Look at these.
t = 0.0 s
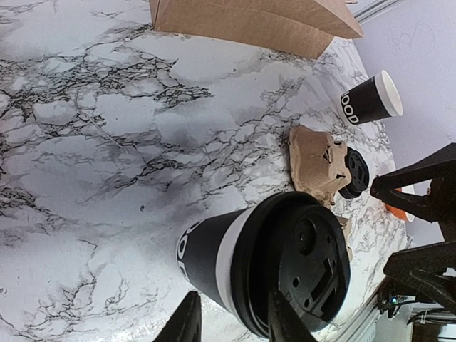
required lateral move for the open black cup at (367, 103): Right
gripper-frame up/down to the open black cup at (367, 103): Up 51 millimetres
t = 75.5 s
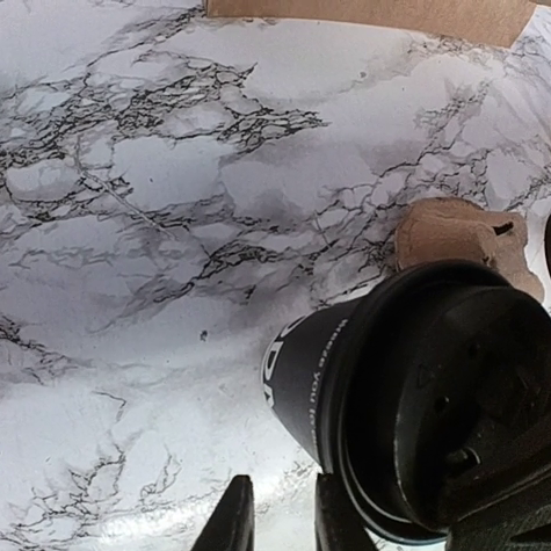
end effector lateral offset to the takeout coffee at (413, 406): Right 29 millimetres
